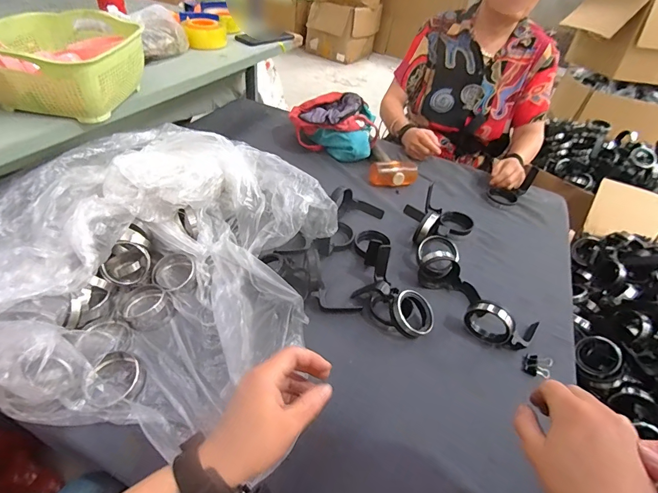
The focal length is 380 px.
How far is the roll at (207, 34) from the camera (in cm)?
98.9
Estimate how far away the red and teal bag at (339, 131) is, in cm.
99.7
